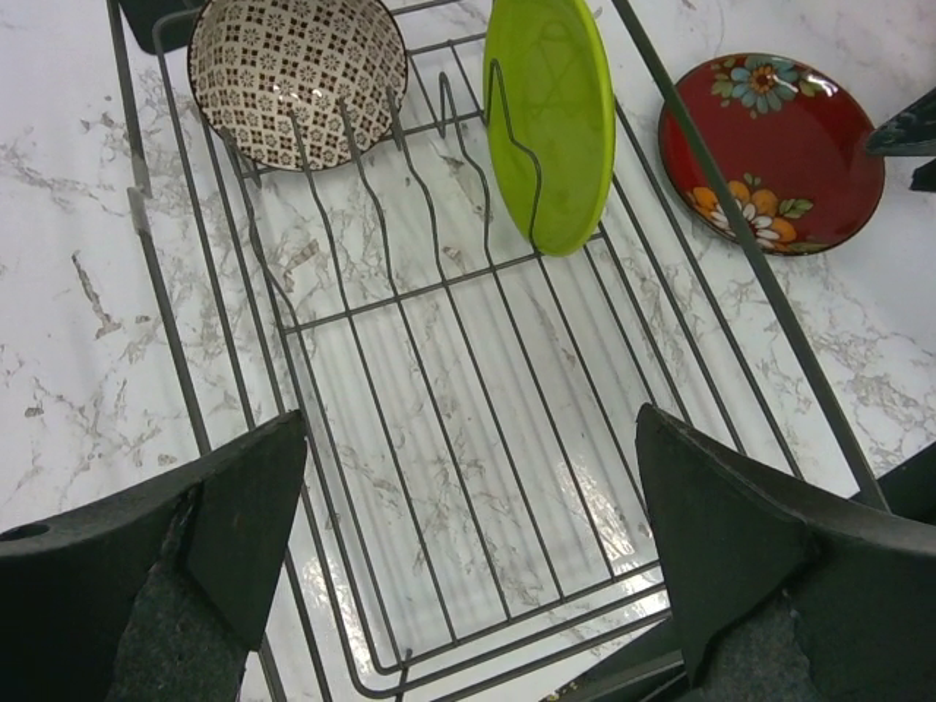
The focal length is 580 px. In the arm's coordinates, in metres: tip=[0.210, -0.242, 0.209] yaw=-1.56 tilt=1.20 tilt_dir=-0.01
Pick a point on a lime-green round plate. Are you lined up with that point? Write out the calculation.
Lime-green round plate: pixel (544, 43)
Where the gripper would land if lowered vertically: (452, 491)
Error right in the picture ≈ 0.040 m
Error up in the picture ≈ 0.209 m
Picture right, in the arm's axes = (cos(yaw), sin(yaw)) = (cos(-1.56), sin(-1.56)) = (0.011, -1.000)
Picture up, in the arm's axes = (-sin(yaw), cos(yaw)) = (1.000, 0.011)
Move = error right * picture right + error up * picture up = 0.040 * (0.011, -1.000) + 0.209 * (1.000, 0.011) = (0.209, -0.038) m
New position = tip + move = (0.210, -0.242) + (0.209, -0.038) = (0.419, -0.280) m
Length of the move = sqrt(0.209^2 + (-0.038)^2) = 0.212 m
Lined up (within 0.02 m)? 0.212 >= 0.02, so no
